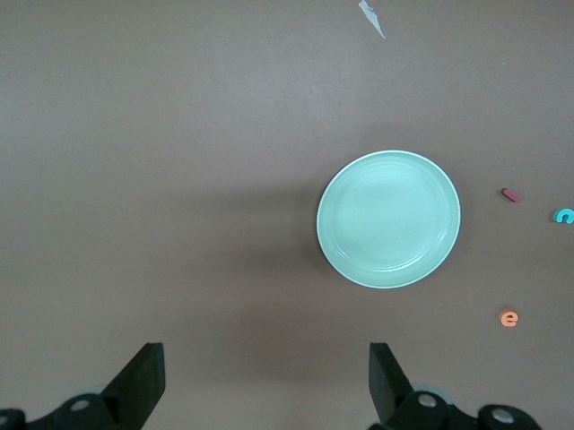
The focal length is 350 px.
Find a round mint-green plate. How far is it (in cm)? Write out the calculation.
Location: (389, 212)
Edges: (317, 219), (459, 219)
Apparent size = 459 - 317 = 142 px
Actual size ~ 19.5 cm
Depth = focal length * actual size / apparent size = 350 * 19.5 / 142 = 48.1 cm
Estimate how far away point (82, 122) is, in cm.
48.1
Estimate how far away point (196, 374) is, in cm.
57.1
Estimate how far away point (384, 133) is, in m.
0.474
